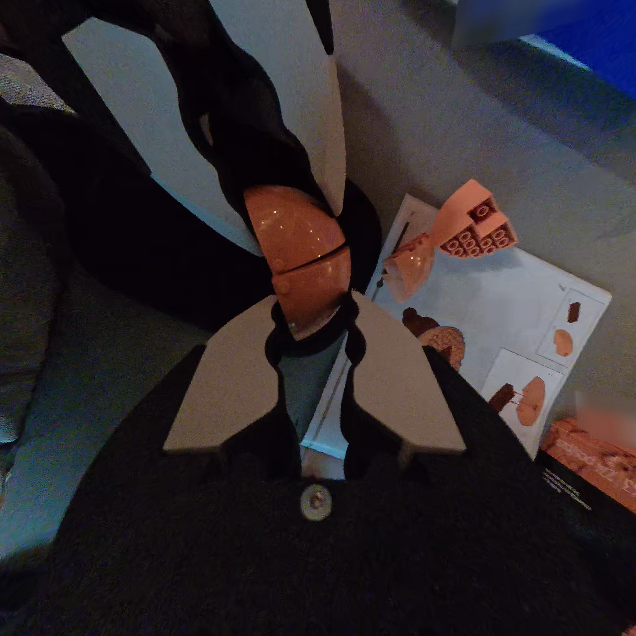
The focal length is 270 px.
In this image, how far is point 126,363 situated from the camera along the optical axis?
0.605 ft

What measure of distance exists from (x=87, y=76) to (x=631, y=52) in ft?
0.894

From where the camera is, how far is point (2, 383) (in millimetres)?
154

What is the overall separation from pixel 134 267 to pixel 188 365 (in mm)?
115

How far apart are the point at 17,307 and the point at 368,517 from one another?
0.209 meters

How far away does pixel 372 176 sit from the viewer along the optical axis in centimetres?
18.0

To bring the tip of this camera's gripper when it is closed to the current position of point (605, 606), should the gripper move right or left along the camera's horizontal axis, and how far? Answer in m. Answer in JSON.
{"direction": "right", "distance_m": 0.166}

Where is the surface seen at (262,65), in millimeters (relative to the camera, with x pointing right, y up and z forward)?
(-19, 85, 90)

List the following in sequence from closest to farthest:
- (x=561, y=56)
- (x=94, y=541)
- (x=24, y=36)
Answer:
1. (x=94, y=541)
2. (x=24, y=36)
3. (x=561, y=56)

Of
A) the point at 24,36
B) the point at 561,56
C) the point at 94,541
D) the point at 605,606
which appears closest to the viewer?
the point at 94,541

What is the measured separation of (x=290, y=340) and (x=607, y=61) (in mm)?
259

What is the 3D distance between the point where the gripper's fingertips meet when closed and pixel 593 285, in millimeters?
217

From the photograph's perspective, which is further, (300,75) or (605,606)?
(605,606)

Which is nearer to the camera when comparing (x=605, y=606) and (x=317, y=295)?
(x=317, y=295)

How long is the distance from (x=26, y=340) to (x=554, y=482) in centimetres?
37.0

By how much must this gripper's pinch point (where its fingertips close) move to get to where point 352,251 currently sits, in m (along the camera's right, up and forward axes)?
(0.024, 0.033, 0.031)

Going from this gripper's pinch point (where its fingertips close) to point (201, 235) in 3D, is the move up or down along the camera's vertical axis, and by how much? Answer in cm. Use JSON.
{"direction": "up", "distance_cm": 4.0}

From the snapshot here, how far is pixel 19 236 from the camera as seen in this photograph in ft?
0.478

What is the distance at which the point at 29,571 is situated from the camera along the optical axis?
0.199m

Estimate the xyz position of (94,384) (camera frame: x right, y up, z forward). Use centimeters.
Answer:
(-15.4, -4.6, 18.4)

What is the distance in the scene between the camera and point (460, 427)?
2.61 inches

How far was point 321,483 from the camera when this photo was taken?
2.05 inches

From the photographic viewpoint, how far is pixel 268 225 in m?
0.112

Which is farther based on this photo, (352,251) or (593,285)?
(593,285)

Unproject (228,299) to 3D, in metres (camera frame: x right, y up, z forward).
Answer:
(-0.057, 0.012, 0.170)

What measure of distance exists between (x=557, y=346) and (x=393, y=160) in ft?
0.616

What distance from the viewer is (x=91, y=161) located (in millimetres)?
153
